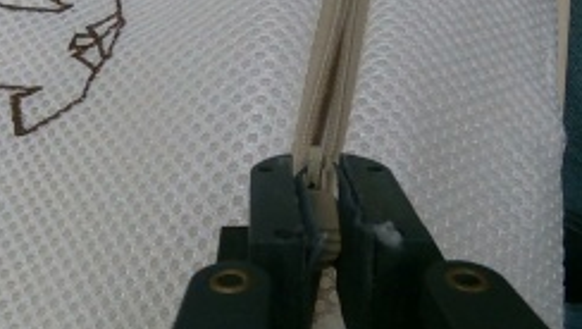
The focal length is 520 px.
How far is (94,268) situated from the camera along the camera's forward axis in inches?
5.28

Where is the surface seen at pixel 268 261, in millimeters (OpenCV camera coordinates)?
(-3, 14, 76)

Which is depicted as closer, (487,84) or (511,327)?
(511,327)

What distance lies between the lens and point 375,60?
152 millimetres

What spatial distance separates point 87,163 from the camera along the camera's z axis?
147 mm

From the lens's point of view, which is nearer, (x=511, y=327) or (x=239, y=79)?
(x=511, y=327)

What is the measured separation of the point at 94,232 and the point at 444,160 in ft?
0.325

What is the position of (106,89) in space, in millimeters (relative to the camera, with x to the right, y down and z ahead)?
(-57, -23, 157)

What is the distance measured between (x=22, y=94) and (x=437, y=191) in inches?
4.96

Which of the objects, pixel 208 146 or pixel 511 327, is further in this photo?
pixel 208 146

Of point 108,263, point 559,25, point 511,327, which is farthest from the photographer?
point 559,25

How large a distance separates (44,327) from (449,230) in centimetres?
9.8

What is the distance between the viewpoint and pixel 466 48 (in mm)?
162

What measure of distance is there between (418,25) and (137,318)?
11.8 cm

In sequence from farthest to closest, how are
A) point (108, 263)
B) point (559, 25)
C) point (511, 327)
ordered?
point (559, 25) → point (108, 263) → point (511, 327)

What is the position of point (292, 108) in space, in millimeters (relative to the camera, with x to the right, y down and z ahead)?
(0, -16, 144)

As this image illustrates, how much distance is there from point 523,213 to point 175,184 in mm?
96

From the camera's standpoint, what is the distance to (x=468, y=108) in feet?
0.505

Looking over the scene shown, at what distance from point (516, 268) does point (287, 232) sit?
0.073 m

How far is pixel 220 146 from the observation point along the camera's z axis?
139mm

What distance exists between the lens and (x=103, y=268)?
0.437 ft

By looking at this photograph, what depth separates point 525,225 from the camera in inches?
5.65

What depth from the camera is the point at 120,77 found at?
0.522 feet
